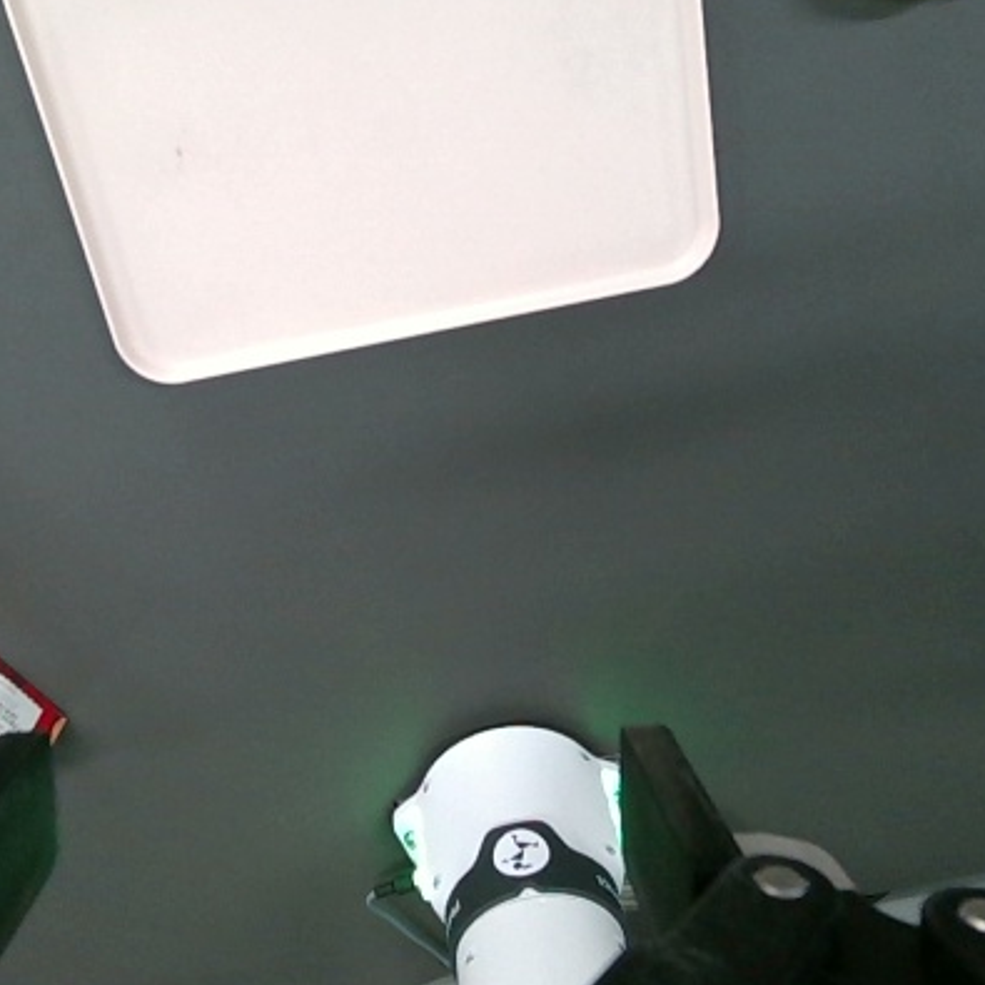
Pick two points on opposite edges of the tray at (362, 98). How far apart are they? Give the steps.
Physical size ≈ 37.6 cm
Edge pixels: (56, 159), (702, 30)
Apparent size = √((702 − 56)² + (159 − 30)²) = 659 px
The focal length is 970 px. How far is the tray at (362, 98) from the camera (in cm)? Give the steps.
Depth = focal length × physical size ÷ apparent size = 970 × 37.6 ÷ 659 = 55.3 cm
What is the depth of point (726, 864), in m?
0.11
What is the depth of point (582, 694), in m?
0.70
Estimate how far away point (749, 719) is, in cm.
71.3
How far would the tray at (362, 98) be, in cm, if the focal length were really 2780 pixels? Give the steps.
Depth = focal length × physical size ÷ apparent size = 2780 × 37.6 ÷ 659 = 158.6 cm
